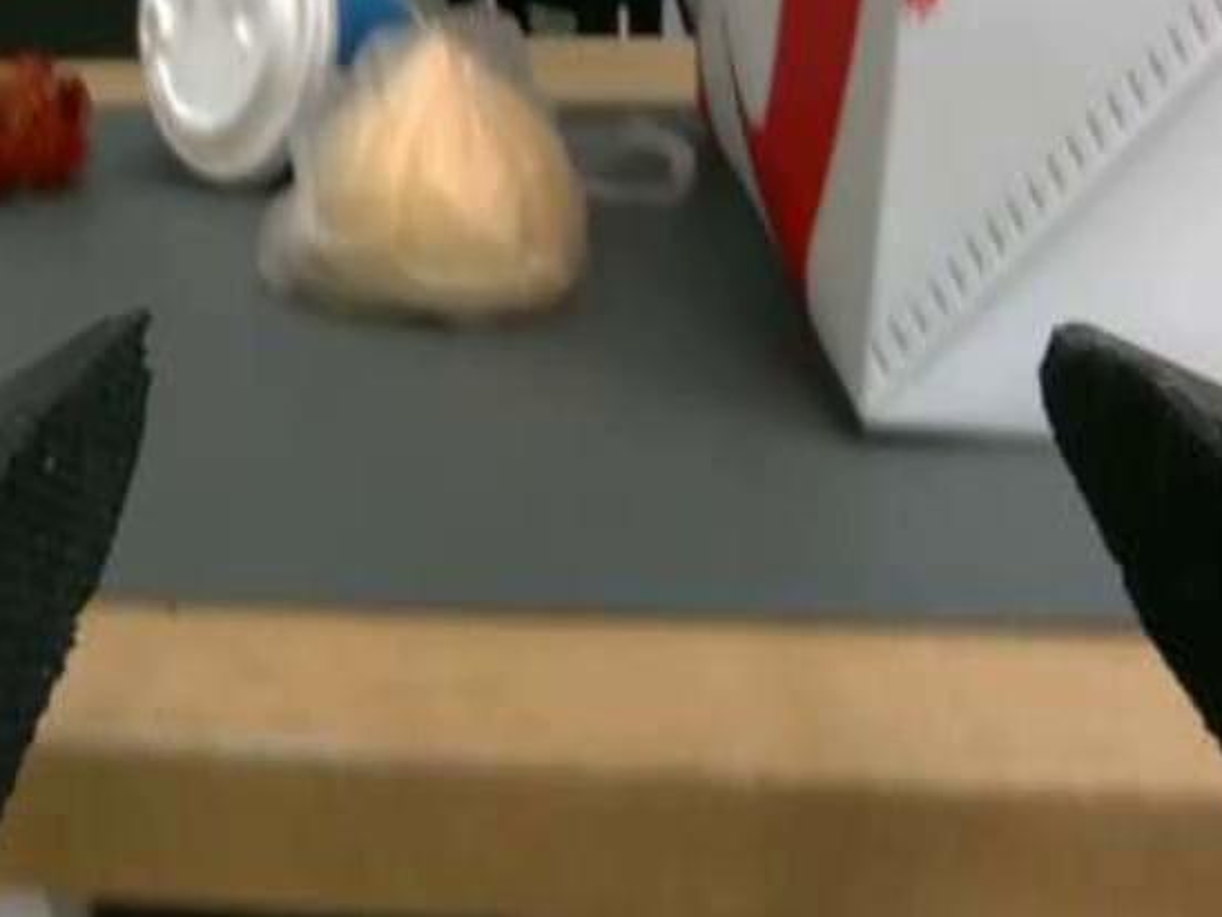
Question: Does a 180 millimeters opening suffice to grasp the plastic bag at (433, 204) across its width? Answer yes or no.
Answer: yes

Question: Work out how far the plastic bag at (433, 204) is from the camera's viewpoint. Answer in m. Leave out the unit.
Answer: 0.277

